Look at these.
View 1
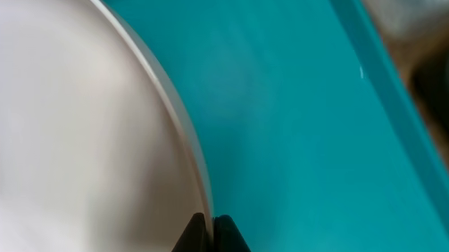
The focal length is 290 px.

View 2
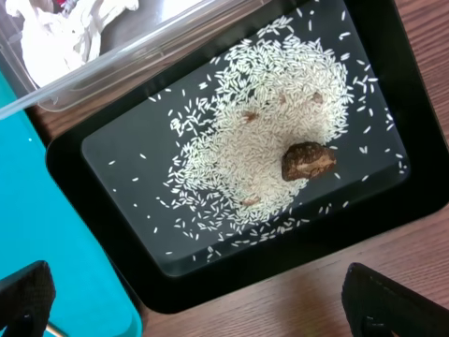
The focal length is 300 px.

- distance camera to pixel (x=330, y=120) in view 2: 254 mm
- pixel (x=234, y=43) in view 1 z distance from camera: 221 mm
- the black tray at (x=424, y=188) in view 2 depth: 257 mm
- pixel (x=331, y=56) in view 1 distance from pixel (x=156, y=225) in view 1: 179 mm
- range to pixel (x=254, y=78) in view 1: 222 mm
